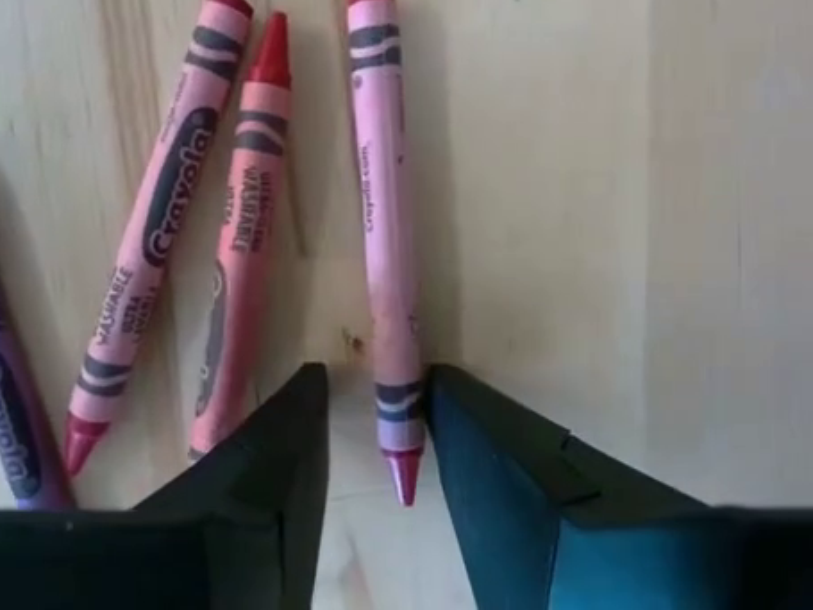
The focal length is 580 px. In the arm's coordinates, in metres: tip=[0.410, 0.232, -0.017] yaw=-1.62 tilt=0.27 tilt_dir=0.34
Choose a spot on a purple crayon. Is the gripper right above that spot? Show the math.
Purple crayon: pixel (34, 476)
Where the gripper would land: (387, 393)
Offset right in the image ≈ -0.065 m
Offset up in the image ≈ -0.014 m
Image right, in the arm's axes = (cos(yaw), sin(yaw)) = (cos(-1.62), sin(-1.62)) = (-0.049, -0.999)
Image up, in the arm's axes = (-sin(yaw), cos(yaw)) = (0.999, -0.049)
Move = offset right × image right + offset up × image up = -0.065 × (-0.049, -0.999) + (-0.014) × (0.999, -0.049) = (-0.011, 0.066) m
Goal = tip + move = (0.410, 0.232) + (-0.011, 0.066) = (0.399, 0.298) m
Distance to move = √((-0.011)² + 0.066²) = 0.067 m
Lined up (within 0.02 m)? 0.067 ≥ 0.02, so no
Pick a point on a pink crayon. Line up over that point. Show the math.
Pink crayon: pixel (226, 16)
Where the gripper would land: (387, 393)
Offset right in the image ≈ -0.026 m
Offset up in the image ≈ 0.065 m
Image right, in the arm's axes = (cos(yaw), sin(yaw)) = (cos(-1.62), sin(-1.62)) = (-0.049, -0.999)
Image up, in the arm's axes = (-sin(yaw), cos(yaw)) = (0.999, -0.049)
Move = offset right × image right + offset up × image up = -0.026 × (-0.049, -0.999) + 0.065 × (0.999, -0.049) = (0.066, 0.023) m
Goal = tip + move = (0.410, 0.232) + (0.066, 0.023) = (0.476, 0.255) m
Distance to move = √(0.066² + 0.023²) = 0.070 m
Lined up before moving (within 0.02 m)? 0.070 ≥ 0.02, so no
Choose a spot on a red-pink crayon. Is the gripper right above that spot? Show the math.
Red-pink crayon: pixel (265, 101)
Where the gripper would land: (387, 393)
Offset right in the image ≈ -0.020 m
Offset up in the image ≈ 0.052 m
Image right, in the arm's axes = (cos(yaw), sin(yaw)) = (cos(-1.62), sin(-1.62)) = (-0.049, -0.999)
Image up, in the arm's axes = (-sin(yaw), cos(yaw)) = (0.999, -0.049)
Move = offset right × image right + offset up × image up = -0.020 × (-0.049, -0.999) + 0.052 × (0.999, -0.049) = (0.053, 0.017) m
Goal = tip + move = (0.410, 0.232) + (0.053, 0.017) = (0.463, 0.249) m
Distance to move = √(0.053² + 0.017²) = 0.056 m
Lined up (within 0.02 m)? 0.056 ≥ 0.02, so no
